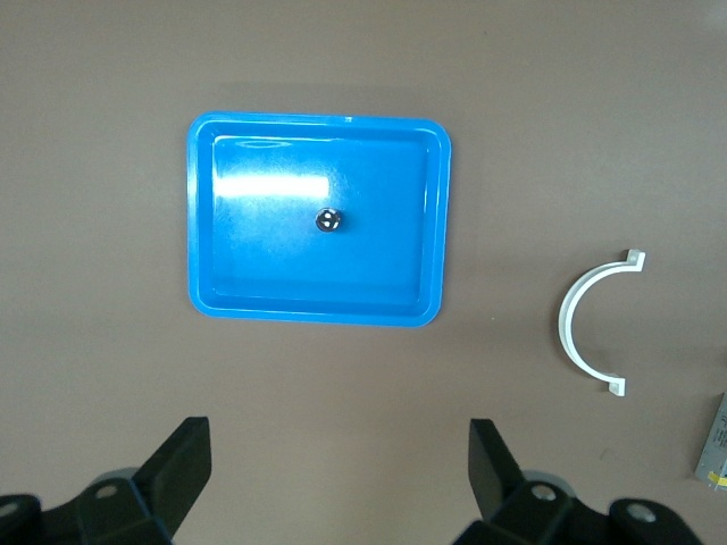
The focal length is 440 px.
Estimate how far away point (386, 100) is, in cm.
56.9
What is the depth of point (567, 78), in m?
0.56
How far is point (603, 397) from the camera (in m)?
0.62
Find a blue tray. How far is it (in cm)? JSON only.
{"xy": [316, 212], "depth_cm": 59.1}
